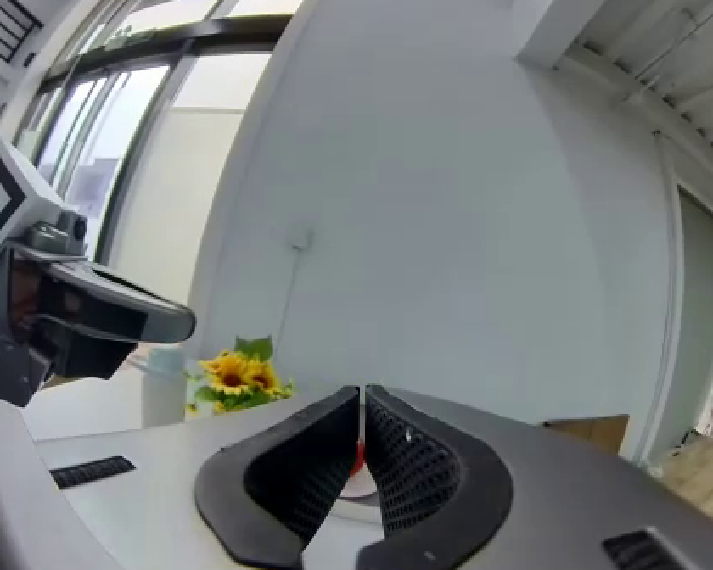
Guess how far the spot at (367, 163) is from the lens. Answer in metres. 0.870
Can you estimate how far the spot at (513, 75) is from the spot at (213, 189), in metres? 1.627
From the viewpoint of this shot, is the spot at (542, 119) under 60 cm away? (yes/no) No.
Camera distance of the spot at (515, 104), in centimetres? 85.7
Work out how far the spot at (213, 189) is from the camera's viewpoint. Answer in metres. 1.223
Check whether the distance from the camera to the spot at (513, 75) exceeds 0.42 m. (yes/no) Yes.
